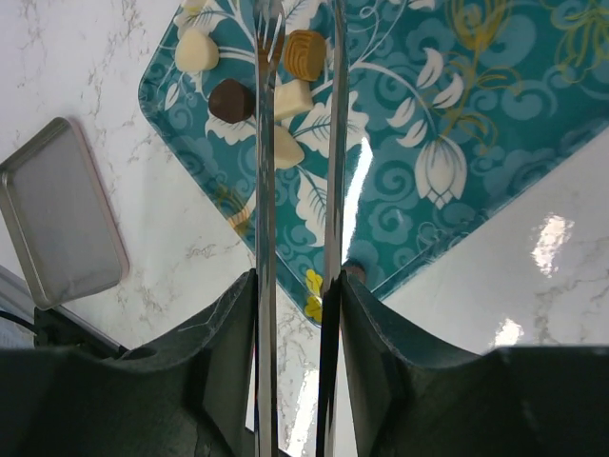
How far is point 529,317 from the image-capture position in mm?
227

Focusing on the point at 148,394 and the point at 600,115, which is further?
the point at 600,115

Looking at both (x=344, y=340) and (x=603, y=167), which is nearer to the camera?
(x=344, y=340)

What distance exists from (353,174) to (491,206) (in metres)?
0.09

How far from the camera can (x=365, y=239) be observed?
261mm

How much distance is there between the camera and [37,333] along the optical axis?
474 mm

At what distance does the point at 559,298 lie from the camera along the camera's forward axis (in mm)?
218

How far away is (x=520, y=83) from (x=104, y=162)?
0.37 metres

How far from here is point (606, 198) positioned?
0.654ft

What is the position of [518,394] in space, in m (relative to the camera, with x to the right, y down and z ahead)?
(0.019, 0.015, 0.033)

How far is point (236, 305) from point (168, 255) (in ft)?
0.90

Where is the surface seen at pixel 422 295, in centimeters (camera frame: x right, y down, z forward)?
(8.2, 4.5, 25.4)

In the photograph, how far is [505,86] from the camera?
207 millimetres

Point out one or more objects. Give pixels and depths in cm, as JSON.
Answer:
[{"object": "tong blades", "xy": [266, 143], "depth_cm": 15.0}, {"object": "tan chocolate", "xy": [306, 52], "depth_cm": 22.9}]

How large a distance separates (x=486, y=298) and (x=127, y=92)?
34.8 centimetres

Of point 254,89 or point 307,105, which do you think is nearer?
point 307,105

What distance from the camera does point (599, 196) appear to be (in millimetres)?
201

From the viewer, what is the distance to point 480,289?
0.777 feet
